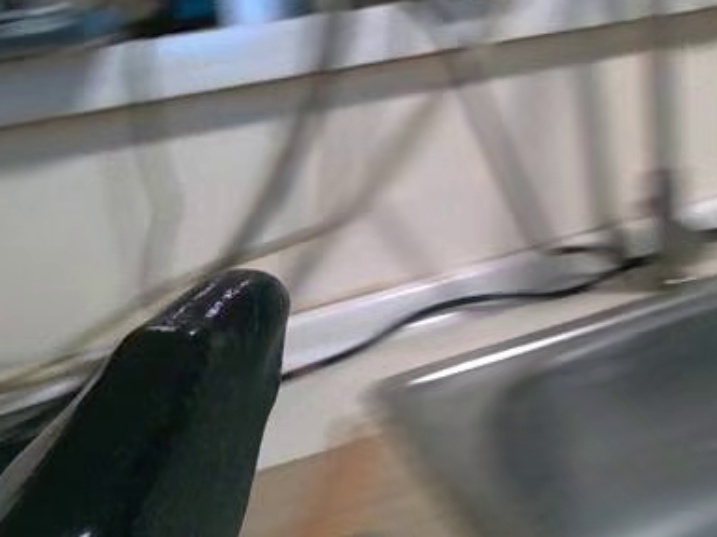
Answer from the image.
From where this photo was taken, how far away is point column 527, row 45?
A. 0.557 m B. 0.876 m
A

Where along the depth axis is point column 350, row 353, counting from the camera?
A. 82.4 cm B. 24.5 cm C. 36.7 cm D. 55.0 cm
D

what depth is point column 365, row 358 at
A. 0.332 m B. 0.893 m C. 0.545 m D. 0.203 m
C

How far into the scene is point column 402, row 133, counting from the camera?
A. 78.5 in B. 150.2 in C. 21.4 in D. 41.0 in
C

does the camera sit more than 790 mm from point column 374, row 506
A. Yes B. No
B

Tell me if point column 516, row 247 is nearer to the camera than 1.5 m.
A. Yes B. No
A

